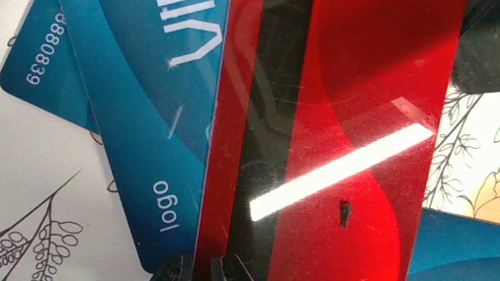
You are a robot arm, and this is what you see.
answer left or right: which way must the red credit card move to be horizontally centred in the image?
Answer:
left
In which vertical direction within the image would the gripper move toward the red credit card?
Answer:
up
